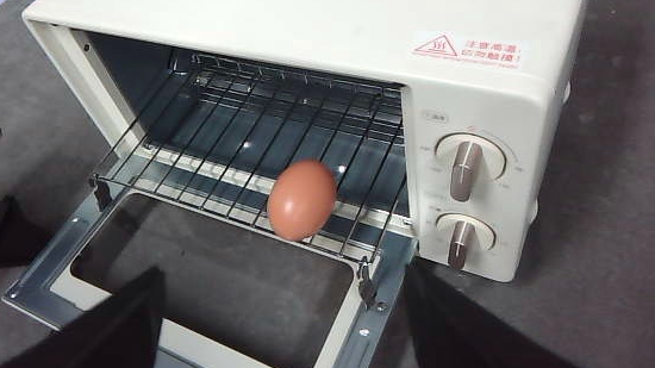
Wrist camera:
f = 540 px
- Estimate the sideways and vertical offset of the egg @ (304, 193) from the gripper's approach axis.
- In the end effector's frame, pointing the fingers straight at the egg @ (304, 193) calls for a shift of 0.014 m to the right and 0.086 m down.
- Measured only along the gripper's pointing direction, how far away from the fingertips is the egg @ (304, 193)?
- Projected onto the approach axis, the distance from the fingertips to the egg @ (304, 193) comes to 0.228 m.
